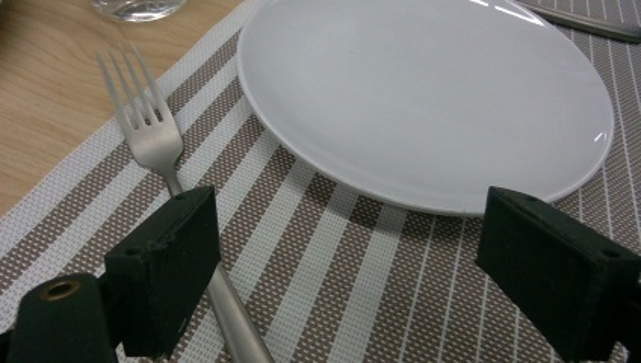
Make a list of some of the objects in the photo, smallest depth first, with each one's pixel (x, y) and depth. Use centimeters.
- striped placemat: [325, 271]; 12.8 cm
- silver fork: [148, 127]; 15.8 cm
- white plate: [424, 105]; 18.1 cm
- silver knife: [614, 31]; 24.4 cm

